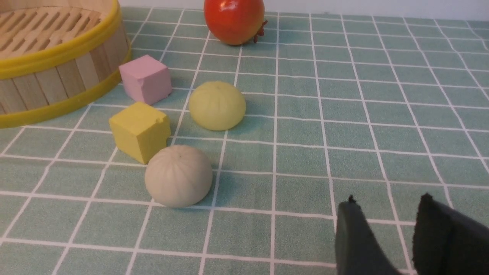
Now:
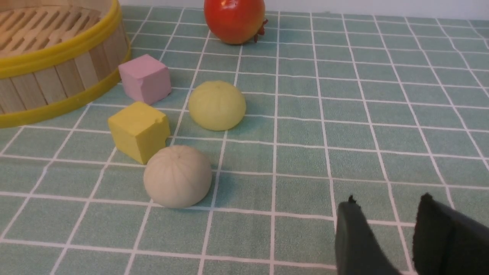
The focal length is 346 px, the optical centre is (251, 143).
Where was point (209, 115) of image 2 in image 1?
[209, 115]
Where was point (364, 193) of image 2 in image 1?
[364, 192]
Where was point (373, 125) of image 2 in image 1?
[372, 125]
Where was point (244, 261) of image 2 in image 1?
[244, 259]
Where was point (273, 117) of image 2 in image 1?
[273, 117]
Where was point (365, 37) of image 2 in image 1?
[363, 37]
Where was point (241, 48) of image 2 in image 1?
[241, 48]
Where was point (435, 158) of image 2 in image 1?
[434, 157]
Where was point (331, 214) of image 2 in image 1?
[330, 213]
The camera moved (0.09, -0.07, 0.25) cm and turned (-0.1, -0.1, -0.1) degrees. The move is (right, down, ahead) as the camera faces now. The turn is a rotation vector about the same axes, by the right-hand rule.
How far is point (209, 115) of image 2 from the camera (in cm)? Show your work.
In image 1: (209, 115)
Lens distortion: small
Without the rotation = (209, 115) rotated by (0.1, 0.1, 0.1) degrees = (210, 114)
Shift in x = 210 - 209 = 1 px, too small to triangulate
Depth ≈ 32.5 cm
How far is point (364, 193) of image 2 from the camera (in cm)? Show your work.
In image 1: (364, 192)
Lens distortion: small
Without the rotation = (364, 192) rotated by (0.1, 0.1, 0.1) degrees = (365, 192)
Shift in x = 365 - 364 = 1 px, too small to triangulate
Depth ≈ 28.9 cm
